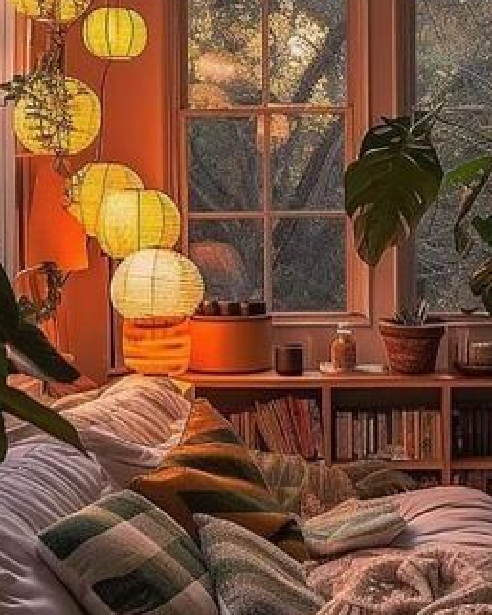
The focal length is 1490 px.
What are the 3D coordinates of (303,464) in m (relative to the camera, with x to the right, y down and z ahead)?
(0.17, 0.45, 4.31)

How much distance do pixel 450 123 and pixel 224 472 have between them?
2.65 m

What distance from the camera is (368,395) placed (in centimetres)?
588

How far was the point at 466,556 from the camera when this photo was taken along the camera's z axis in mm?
3190

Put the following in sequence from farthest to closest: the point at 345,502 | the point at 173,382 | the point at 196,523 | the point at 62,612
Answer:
1. the point at 173,382
2. the point at 345,502
3. the point at 196,523
4. the point at 62,612

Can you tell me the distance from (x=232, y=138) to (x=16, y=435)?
8.74 ft

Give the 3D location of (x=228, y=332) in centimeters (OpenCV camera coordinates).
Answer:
(-6, 9, 550)

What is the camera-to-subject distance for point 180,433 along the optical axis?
4306 millimetres

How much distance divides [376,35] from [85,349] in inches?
65.8

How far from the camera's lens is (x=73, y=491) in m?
3.32

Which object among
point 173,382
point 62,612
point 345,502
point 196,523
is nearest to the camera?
point 62,612

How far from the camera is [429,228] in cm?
595

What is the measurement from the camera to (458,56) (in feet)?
19.5

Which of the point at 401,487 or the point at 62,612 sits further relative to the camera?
the point at 401,487

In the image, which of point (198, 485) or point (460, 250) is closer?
point (198, 485)

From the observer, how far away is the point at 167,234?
527cm

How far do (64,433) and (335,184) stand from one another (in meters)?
4.24

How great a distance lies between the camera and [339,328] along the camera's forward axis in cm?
572

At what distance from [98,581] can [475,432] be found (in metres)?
3.01

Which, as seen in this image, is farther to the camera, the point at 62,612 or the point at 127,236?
the point at 127,236

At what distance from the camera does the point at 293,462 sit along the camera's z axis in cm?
430

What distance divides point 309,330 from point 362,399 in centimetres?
34

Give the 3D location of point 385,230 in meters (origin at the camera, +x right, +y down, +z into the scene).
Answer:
(0.49, -0.27, 5.24)
